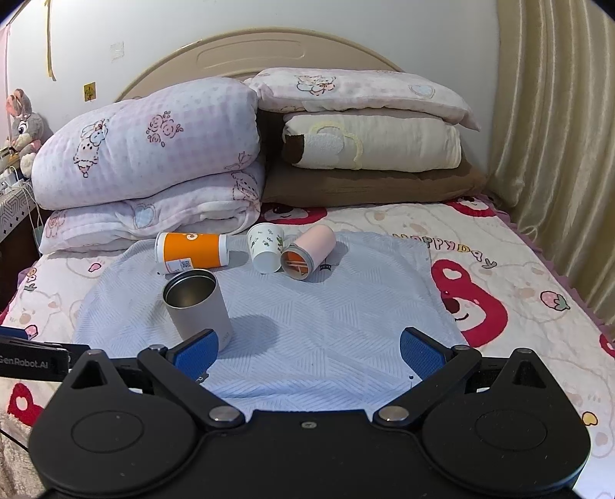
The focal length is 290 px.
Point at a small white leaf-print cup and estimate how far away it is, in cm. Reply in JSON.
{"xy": [263, 236], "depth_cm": 51.5}
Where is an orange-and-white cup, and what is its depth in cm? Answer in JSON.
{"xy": [178, 251], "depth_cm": 48.7}
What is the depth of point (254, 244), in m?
0.51
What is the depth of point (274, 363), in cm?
36.5
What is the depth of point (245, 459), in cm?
4.4
